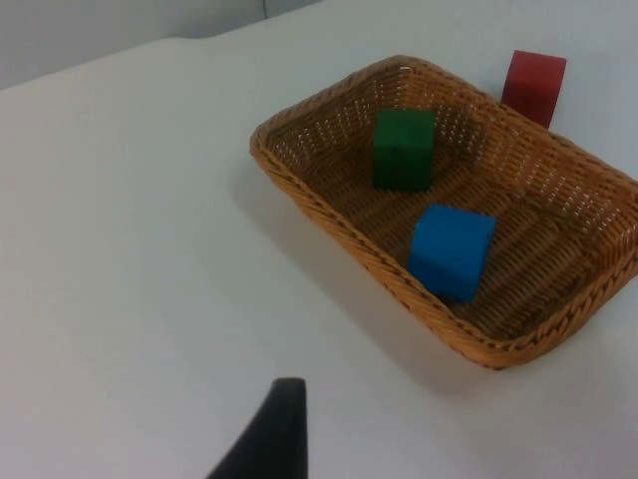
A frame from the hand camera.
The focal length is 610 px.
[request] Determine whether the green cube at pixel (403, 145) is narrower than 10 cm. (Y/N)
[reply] Y
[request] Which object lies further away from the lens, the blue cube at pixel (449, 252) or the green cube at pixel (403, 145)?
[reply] The more distant is the green cube.
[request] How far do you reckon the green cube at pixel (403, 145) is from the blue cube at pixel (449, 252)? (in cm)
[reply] approx 12 cm
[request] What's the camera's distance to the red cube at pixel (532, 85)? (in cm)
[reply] Maybe 56 cm.
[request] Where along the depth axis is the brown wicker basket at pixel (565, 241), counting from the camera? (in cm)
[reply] I'd say 49 cm.
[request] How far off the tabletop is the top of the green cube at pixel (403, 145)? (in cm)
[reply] Its top is 6 cm up.
